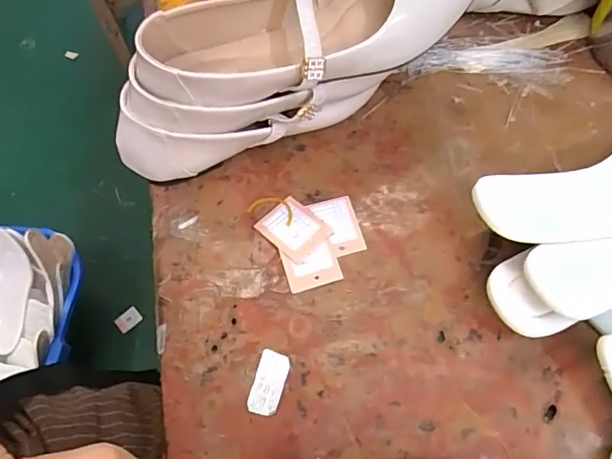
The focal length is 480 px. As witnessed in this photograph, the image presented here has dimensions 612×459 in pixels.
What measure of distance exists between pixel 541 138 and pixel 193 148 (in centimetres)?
28.3

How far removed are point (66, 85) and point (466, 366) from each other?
1.628m

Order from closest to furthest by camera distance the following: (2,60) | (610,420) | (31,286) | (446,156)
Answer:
(610,420) → (446,156) → (31,286) → (2,60)

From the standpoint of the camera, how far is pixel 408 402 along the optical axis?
0.314 metres

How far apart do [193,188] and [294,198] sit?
84mm

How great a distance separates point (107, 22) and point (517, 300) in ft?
4.276

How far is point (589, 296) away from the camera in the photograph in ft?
1.001

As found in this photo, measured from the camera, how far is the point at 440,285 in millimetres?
344

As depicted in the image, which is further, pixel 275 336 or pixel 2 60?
pixel 2 60

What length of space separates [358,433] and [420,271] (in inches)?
4.65

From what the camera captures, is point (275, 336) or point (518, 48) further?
point (518, 48)

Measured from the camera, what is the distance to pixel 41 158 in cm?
165.5

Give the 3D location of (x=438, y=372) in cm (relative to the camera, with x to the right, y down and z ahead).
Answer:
(8.8, 9.4, 31.9)

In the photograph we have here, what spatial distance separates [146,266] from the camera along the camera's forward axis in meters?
1.111

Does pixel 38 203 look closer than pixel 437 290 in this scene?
No

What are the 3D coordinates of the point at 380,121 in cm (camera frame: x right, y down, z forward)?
(6.5, -9.4, 41.6)

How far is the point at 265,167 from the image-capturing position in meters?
0.402

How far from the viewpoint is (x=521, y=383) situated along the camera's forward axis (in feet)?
1.024

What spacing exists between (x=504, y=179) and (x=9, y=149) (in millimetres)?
1772

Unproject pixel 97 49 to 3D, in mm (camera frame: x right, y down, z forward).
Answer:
(-640, -556, 1486)

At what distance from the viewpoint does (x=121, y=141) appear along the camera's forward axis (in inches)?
14.28

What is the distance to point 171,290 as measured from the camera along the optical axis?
14.20 inches

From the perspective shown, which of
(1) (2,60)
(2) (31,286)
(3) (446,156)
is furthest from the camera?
(1) (2,60)
